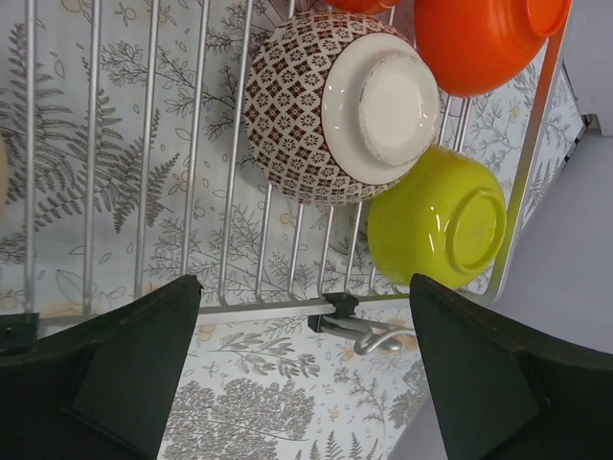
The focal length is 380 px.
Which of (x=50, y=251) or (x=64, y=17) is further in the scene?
(x=50, y=251)

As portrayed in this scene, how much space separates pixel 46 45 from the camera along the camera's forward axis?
0.189m

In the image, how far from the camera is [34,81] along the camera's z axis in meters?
0.183

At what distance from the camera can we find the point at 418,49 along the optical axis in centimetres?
25.2

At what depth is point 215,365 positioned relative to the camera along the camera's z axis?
0.933 ft

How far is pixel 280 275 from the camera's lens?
0.295 meters

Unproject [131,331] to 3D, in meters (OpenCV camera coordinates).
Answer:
(-0.043, 0.024, 0.092)

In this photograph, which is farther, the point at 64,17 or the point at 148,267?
the point at 148,267

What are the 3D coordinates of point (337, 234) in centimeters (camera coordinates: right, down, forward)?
(2.6, 0.0, 31.4)

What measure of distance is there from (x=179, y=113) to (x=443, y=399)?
0.681 feet

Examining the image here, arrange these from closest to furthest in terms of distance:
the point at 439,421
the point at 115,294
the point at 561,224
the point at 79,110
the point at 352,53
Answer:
the point at 439,421 < the point at 352,53 < the point at 79,110 < the point at 115,294 < the point at 561,224

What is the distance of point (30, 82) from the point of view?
0.177 metres

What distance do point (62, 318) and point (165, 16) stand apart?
17.1 centimetres

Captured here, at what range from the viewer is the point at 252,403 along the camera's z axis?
312 millimetres

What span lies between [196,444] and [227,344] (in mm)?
86

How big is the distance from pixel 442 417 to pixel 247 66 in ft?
0.728

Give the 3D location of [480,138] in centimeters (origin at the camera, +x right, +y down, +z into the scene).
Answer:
(17.6, -9.7, 37.9)

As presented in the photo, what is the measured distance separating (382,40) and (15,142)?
0.193 metres

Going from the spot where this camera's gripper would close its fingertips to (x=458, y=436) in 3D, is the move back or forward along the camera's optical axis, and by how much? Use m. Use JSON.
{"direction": "back", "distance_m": 0.049}

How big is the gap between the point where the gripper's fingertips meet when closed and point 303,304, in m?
0.085

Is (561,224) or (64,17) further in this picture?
(561,224)

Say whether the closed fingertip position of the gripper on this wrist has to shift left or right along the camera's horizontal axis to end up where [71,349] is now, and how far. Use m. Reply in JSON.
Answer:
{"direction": "left", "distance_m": 0.046}

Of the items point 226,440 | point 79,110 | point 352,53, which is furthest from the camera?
point 226,440

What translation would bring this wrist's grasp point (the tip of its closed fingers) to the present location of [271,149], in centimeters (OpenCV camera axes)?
(-1.7, -6.4, 5.0)

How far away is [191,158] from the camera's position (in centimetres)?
22.9

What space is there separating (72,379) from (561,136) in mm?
545

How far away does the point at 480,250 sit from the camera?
0.262 metres
